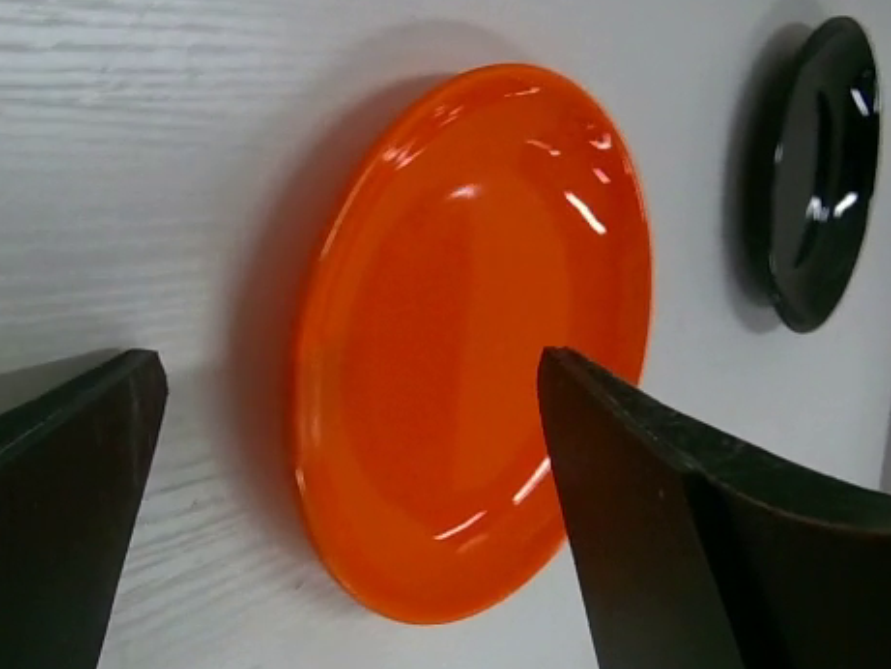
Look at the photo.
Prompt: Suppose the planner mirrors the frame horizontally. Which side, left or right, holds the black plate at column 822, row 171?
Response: left

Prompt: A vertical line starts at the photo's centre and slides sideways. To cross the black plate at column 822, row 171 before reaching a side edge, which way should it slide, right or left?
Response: right

